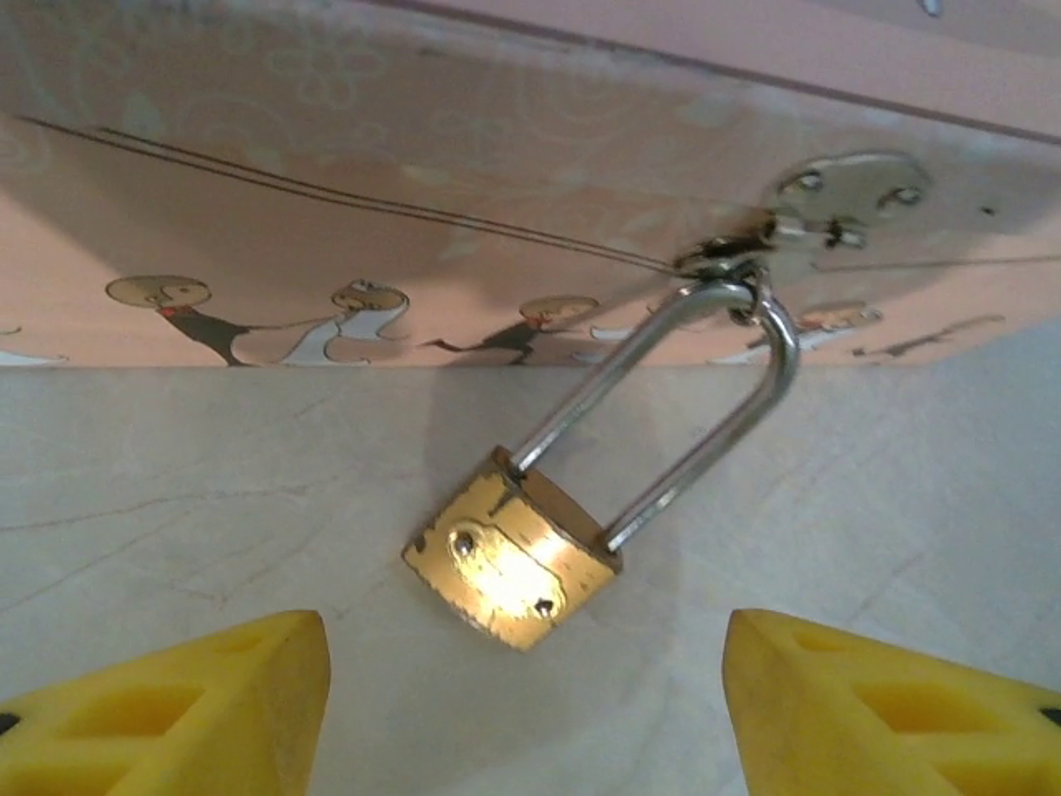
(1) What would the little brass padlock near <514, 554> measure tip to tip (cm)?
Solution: 7.1 centimeters
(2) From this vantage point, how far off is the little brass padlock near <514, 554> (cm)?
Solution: 10.6 centimeters
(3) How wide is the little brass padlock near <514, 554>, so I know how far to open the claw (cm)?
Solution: 2.4 centimeters
